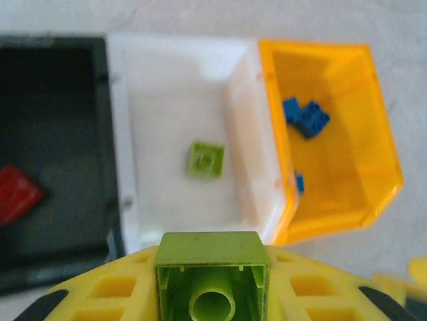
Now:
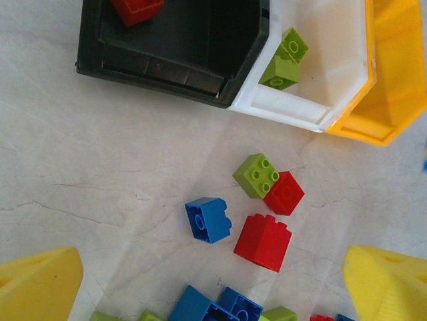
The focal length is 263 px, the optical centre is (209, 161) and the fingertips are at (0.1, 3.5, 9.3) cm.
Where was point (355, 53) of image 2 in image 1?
[266, 172]
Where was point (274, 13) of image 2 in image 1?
[126, 196]
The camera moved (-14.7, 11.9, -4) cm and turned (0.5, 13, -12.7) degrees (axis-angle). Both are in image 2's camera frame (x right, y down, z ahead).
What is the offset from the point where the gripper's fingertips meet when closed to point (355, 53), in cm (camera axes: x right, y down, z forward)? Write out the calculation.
Same point in image 1: (266, 172)
Lens distortion: small
With the camera's turn undone = (266, 172) rotated by (-0.5, -13, 12.7) degrees = (202, 180)
Shift in x = 202 - 355 = -153 px
Pixels from centre = 202 - 209 = -7 px
Depth = (focal length * move right - pixels from centre * move ahead) / shift = (263 * (-14.7) - (-7) * (-4)) / (-153) = (-3866.1 - 28) / (-153) = -3894.1 / (-153) = 25.5 cm
Right of the camera: about 14.4 cm
Down from the camera: about -10.6 cm
From the fingertips = (right, down, depth) - fingertips = (14.4, -10.6, 25.5) - (0.1, 3.5, 9.3) = (14.3, -14.1, 16.2) cm
Is that point where the fingertips would close? no
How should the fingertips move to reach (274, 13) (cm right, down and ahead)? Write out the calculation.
Same point in image 1: (126, 196)
Lens distortion: small
With the camera's turn undone = (126, 196) rotated by (-0.5, -13, 12.7) degrees = (47, 174)
Shift in x = 47 - 274 = -227 px
Pixels from centre = 47 - 209 = -162 px
Depth = (focal length * move right - pixels from centre * move ahead) / shift = (263 * (-14.7) - (-162) * (-4)) / (-227) = (-3866.1 - 648) / (-227) = -4514.1 / (-227) = 19.9 cm
Right of the camera = (x - centre x) * depth / focal length = (274 - 209) * 19.9 / 263 = 4.9 cm
Down from the camera = (y - centre y) * depth / focal length = (13 - 161) * 19.9 / 263 = -11.2 cm
From the fingertips = (right, down, depth) - fingertips = (4.9, -11.2, 19.9) - (0.1, 3.5, 9.3) = (4.8, -14.7, 10.6) cm
Is that point where the fingertips would close? no
